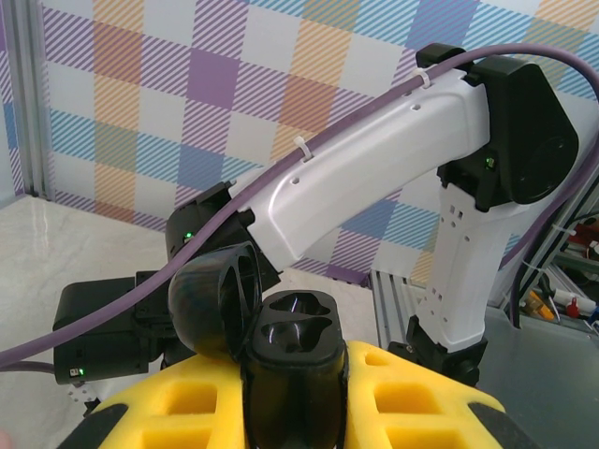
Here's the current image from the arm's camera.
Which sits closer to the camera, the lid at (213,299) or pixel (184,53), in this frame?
the lid at (213,299)
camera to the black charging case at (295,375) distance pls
6.7 cm
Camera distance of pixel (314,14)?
59.6 cm
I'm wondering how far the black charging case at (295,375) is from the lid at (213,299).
2.1 cm
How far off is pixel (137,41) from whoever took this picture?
64.3 cm
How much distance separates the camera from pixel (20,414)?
37.6 cm
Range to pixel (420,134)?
24.2 cm
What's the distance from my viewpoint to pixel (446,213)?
34.8 cm
